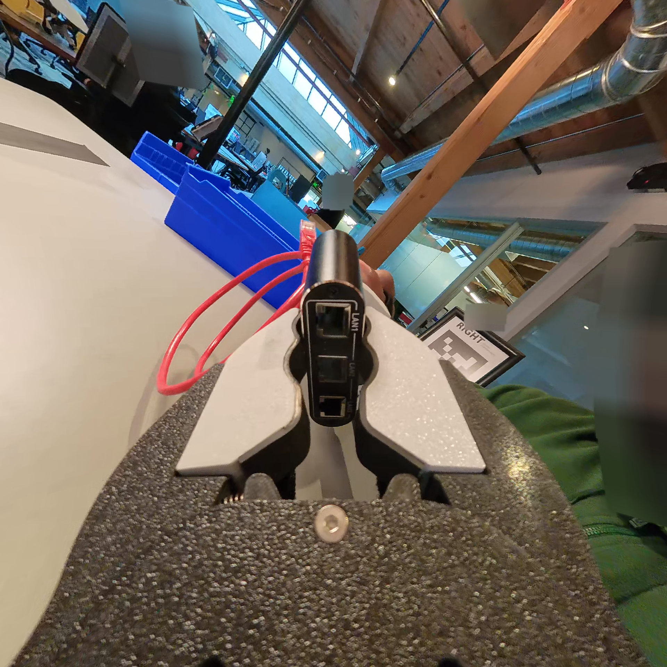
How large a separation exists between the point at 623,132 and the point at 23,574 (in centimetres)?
397.8

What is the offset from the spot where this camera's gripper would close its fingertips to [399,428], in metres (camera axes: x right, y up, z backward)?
(0.017, -0.034, 0.072)

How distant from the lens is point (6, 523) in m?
0.12

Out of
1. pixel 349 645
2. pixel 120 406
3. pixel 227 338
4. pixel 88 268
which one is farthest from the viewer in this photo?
pixel 227 338

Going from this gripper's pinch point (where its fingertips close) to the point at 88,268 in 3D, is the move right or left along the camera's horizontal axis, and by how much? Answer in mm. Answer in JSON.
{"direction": "left", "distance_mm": 230}

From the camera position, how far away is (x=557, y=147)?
120.42 inches

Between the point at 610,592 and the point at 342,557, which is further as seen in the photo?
the point at 610,592

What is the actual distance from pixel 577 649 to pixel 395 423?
4.3 centimetres

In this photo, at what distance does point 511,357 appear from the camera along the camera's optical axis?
0.72m

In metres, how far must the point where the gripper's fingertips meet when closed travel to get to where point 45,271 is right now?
0.25

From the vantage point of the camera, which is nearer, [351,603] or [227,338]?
[351,603]

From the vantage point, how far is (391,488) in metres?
0.06

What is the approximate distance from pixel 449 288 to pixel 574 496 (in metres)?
3.13

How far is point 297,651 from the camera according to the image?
0.04m

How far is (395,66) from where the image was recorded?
424.5 cm

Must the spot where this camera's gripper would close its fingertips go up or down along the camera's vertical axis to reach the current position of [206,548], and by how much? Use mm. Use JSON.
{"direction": "down", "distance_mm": 46}

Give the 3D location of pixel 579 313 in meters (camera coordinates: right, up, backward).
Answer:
(1.696, 0.135, -1.925)

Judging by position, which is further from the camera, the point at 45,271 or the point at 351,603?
the point at 45,271

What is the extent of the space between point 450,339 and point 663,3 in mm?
1771

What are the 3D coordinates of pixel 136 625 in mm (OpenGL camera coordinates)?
(-27, -41, -39)

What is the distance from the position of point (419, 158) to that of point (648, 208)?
3000mm

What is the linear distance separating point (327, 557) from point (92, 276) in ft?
1.05

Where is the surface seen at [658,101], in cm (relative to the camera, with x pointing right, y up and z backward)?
(194.4, 138.6, -167.5)

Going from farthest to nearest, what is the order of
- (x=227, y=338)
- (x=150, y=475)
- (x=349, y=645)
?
(x=227, y=338)
(x=150, y=475)
(x=349, y=645)

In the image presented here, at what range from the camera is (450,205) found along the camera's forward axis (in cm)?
460.3

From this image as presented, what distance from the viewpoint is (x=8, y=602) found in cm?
10.4

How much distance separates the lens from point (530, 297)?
2215 mm
